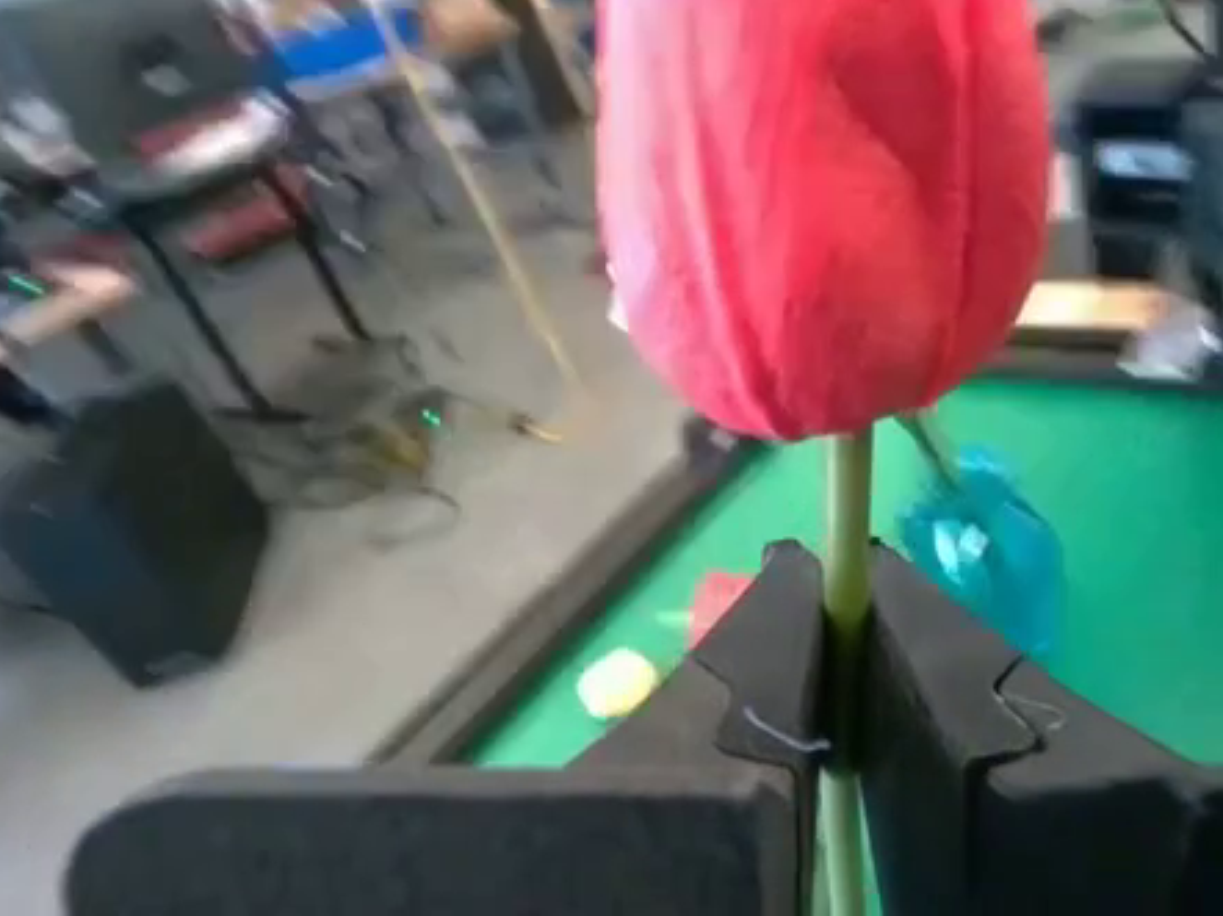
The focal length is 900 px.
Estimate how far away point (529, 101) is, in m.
4.47
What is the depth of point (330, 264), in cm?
347.8
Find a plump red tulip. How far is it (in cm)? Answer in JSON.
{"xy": [828, 156], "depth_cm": 7.4}
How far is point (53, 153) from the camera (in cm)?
311.1
